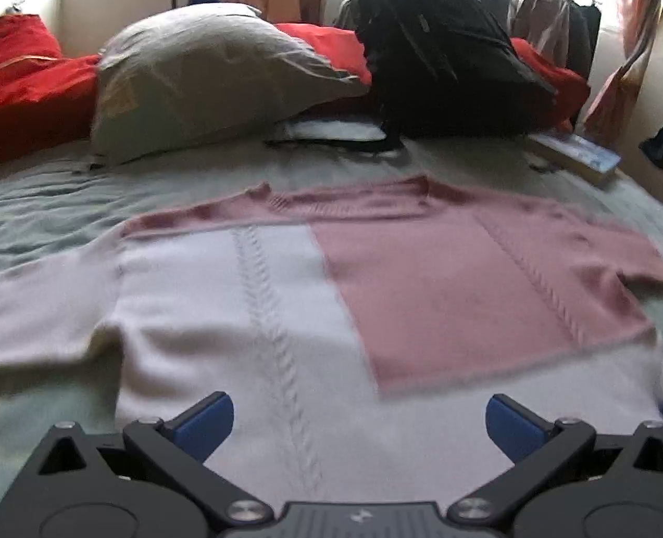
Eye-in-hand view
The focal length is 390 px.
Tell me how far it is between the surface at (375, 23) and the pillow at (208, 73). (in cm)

30.1

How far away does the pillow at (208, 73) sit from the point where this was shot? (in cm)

53.2

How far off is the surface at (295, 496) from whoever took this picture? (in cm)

16.3

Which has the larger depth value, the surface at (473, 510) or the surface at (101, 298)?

surface at (101, 298)

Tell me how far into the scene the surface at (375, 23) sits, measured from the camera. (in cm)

59.1

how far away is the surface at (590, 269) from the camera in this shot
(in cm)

32.9

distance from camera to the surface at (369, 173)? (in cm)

48.7

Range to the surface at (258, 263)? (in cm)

30.7

